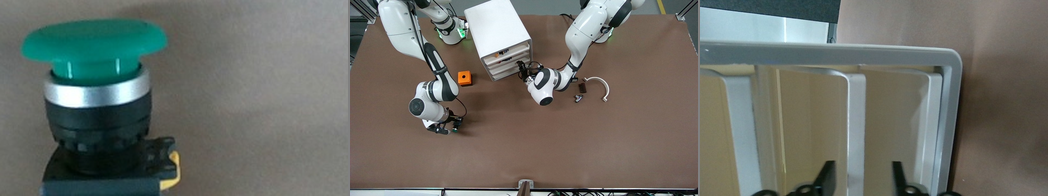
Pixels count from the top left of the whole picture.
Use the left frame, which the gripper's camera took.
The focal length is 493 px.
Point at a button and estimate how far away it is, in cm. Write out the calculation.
Position in the image: (95, 52)
Endpoints: (22, 54), (165, 45)
Apparent span = √((165 - 22)² + (54 - 45)²) = 143 px
True span ≈ 3.8 cm
Distance from the camera = focal length · true span / apparent span = 493 · 3.8 / 143 = 13.1 cm
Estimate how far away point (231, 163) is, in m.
0.166
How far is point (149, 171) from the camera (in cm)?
13.7
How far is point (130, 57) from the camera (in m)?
0.128
